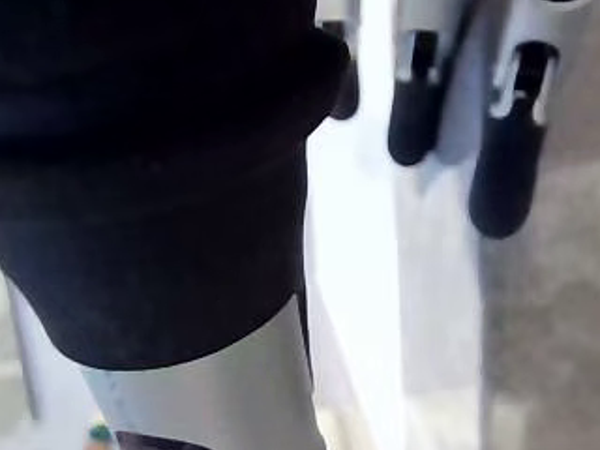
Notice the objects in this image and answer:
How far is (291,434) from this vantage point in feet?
0.29

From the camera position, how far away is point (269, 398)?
0.272ft

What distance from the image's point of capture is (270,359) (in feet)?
0.26

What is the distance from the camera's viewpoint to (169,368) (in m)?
0.07

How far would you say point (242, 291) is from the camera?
0.233 feet

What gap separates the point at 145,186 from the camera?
0.06 meters

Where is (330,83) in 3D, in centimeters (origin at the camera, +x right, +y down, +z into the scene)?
(0.4, -1.6, 6.5)

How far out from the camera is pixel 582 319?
0.547 ft

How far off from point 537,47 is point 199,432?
9.9 cm

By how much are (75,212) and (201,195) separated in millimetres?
12

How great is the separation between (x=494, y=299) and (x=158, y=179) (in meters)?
0.13

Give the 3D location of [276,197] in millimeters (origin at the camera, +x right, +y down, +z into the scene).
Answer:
(-2, -3, 68)

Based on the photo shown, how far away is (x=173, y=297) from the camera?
0.224 ft

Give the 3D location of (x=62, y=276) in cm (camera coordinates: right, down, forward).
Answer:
(-2.5, 0.5, 6.7)

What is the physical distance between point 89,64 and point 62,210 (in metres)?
0.02

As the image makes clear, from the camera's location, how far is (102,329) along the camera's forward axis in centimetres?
7.1
